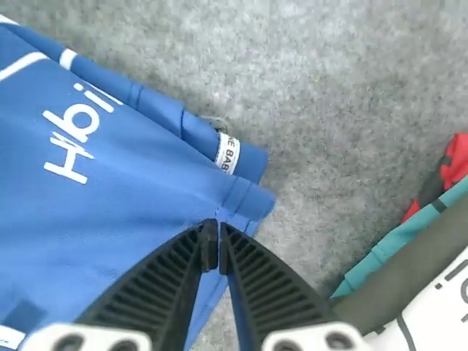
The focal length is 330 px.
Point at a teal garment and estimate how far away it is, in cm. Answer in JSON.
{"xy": [380, 256], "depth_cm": 16.7}
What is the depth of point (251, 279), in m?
0.099
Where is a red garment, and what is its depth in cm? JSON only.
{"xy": [455, 164], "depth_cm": 16.6}
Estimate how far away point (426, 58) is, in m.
0.161
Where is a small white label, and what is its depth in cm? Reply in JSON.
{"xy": [228, 153], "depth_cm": 15.8}
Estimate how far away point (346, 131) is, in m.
0.169
